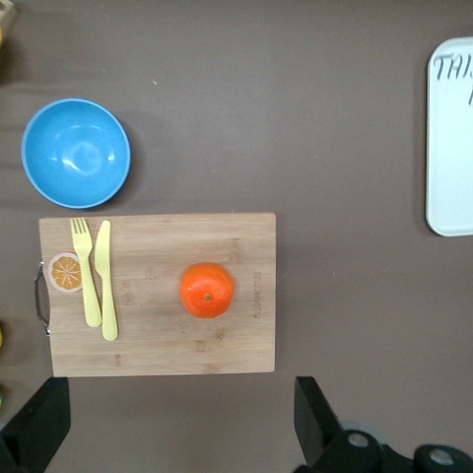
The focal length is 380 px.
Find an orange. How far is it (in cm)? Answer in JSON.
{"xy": [207, 286], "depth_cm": 48.7}
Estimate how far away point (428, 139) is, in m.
0.528
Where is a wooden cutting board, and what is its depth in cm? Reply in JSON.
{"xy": [163, 340], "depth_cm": 55.7}
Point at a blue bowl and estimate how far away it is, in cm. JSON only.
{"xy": [76, 145], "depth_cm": 50.5}
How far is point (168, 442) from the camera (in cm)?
59.1
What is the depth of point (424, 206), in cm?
54.4
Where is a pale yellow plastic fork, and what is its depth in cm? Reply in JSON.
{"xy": [82, 240], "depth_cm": 52.6}
